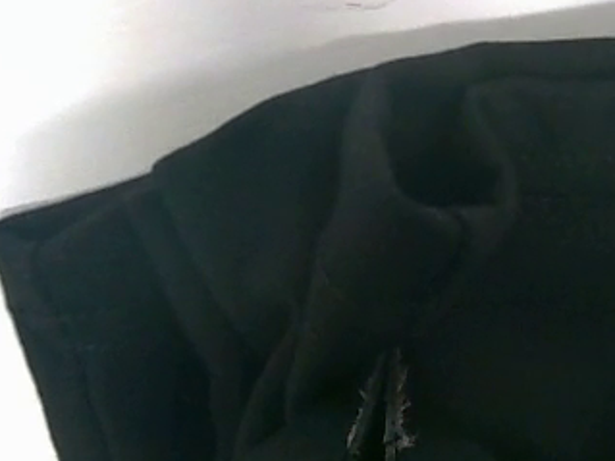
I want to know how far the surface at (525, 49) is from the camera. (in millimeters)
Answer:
138 millimeters
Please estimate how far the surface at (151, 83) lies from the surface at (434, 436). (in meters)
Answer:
0.076 meters
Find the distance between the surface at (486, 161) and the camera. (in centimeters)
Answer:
13.4 centimeters
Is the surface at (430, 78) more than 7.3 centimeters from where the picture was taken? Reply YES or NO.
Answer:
YES
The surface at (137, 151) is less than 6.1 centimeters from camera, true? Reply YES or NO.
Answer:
NO
